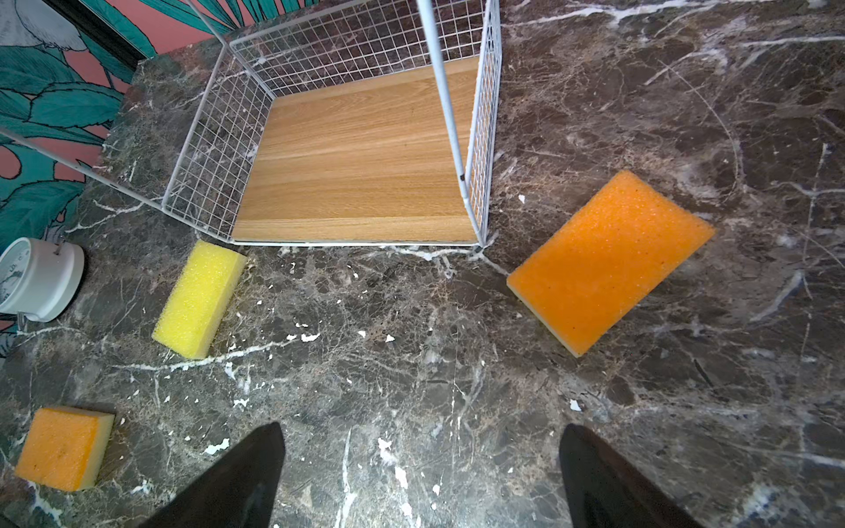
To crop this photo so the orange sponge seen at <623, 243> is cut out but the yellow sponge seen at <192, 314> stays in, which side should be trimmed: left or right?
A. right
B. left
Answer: A
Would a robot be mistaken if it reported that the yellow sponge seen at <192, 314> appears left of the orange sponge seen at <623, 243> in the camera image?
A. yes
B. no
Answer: B
